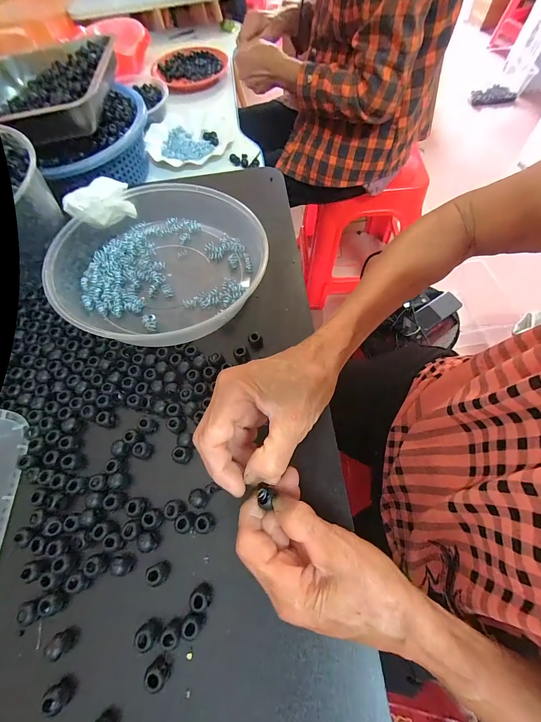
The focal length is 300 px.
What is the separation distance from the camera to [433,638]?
0.175 metres

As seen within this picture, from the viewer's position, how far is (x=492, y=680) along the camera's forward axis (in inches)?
7.35

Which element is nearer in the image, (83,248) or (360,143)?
(83,248)

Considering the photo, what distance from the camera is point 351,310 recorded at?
0.238 meters

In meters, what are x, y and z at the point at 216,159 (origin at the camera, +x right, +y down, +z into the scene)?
(-0.112, -0.417, 0.612)

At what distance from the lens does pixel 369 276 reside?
258 millimetres

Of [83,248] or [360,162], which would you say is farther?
[360,162]

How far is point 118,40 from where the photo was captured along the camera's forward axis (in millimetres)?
828

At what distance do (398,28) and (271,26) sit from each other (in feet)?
1.220

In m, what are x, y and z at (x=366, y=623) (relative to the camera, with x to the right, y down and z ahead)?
(0.054, 0.148, 0.169)

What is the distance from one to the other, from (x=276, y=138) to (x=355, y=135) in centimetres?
29.4

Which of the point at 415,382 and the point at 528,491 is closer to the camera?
the point at 528,491

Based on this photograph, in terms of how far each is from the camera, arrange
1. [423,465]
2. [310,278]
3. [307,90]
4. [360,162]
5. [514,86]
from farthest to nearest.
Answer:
[514,86]
[310,278]
[360,162]
[307,90]
[423,465]

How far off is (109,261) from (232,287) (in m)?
0.154

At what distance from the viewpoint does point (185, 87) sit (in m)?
0.731

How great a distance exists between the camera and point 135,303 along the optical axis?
1.072ft

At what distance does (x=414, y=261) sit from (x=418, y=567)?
297 millimetres

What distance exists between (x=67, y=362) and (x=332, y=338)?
0.907 ft

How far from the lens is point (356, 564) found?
178 mm

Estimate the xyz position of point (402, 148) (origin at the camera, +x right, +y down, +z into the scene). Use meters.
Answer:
(0.315, -0.510, 0.703)

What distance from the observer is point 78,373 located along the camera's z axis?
0.309 m

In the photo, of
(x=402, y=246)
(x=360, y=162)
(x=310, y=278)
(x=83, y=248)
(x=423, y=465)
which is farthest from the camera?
(x=310, y=278)

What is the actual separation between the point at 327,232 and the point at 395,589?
3.198ft
